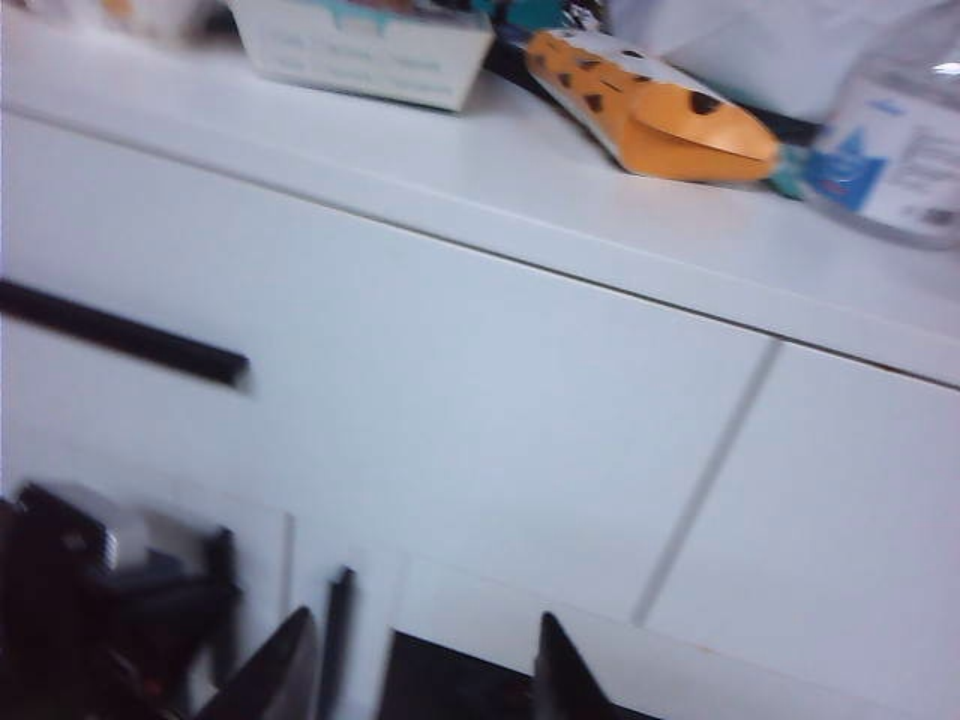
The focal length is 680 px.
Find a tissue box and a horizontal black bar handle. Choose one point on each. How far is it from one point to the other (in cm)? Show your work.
Tissue box: pixel (417, 56), depth ~ 34.1 cm
Horizontal black bar handle: pixel (111, 330), depth ~ 33.0 cm
Gap across the image ~ 20.0 cm
Depth gap = 34.1 - 33.0 = 1.1 cm
Straight-line distance = sqrt(gap across the image**2 + depth gap**2) = sqrt(20.0**2 + 1.1**2) = 20.0 cm
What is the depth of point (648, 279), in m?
0.273
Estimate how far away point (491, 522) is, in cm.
35.7
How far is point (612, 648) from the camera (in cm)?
38.7
